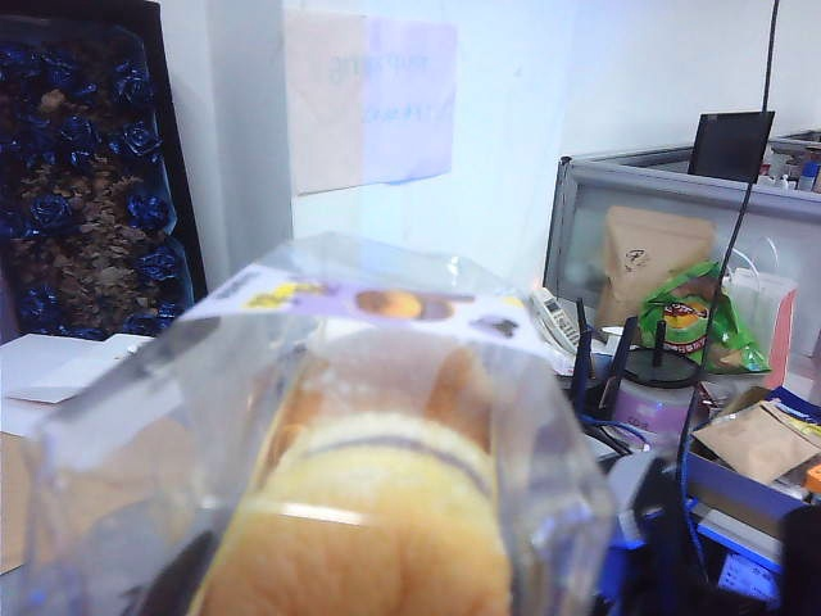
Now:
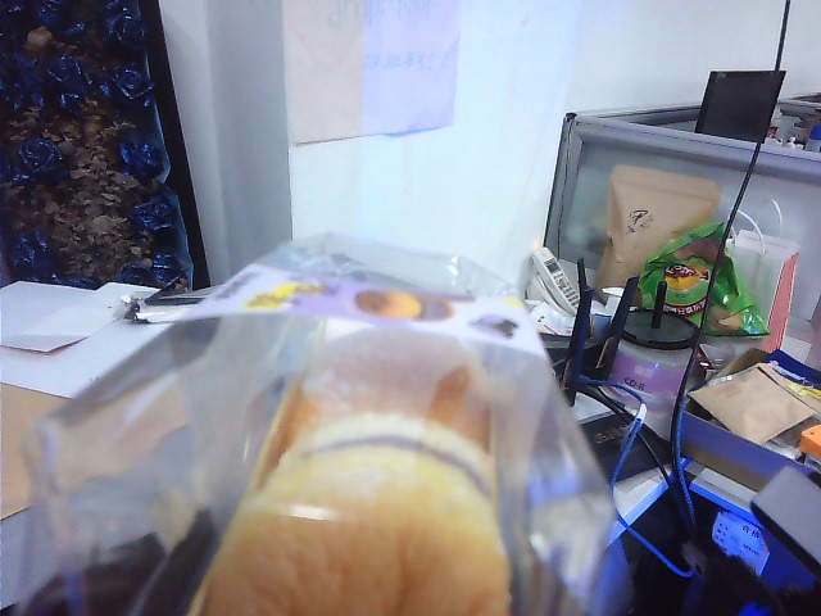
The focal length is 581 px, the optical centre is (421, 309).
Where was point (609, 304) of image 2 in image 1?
[610, 343]
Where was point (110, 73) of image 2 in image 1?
[120, 132]
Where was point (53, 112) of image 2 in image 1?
[63, 169]
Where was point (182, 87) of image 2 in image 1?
[189, 142]
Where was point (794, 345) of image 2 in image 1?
[796, 382]
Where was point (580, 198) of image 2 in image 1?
[577, 238]
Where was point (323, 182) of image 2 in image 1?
[325, 230]
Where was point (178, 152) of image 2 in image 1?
[185, 204]
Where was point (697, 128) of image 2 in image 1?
[689, 170]
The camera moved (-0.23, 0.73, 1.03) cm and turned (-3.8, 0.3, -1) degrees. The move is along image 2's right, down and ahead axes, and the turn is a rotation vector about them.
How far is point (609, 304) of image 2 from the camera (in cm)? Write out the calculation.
In image 1: (610, 343)
Lens distortion: small
With the camera's turn undone = (610, 343) rotated by (3.8, -0.3, 1) degrees = (606, 308)
Shift in y = 308 - 304 = 4 px, too small to triangulate
Depth by eye ≈ 104.7 cm
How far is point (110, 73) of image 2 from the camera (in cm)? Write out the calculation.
In image 1: (120, 132)
Lens distortion: small
With the camera's turn undone = (120, 132) rotated by (3.8, -0.3, 1) degrees = (113, 83)
Shift in y = 83 - 73 = 10 px
Pixels from centre = 83 - 309 = -226 px
Depth = (focal length × move down - pixels from centre × move ahead) / shift = (581 × 0.73 - (-226) × 1.03) / 10 = (424.13 - (-232.78)) / 10 = 656.91 / 10 = 65.7 cm
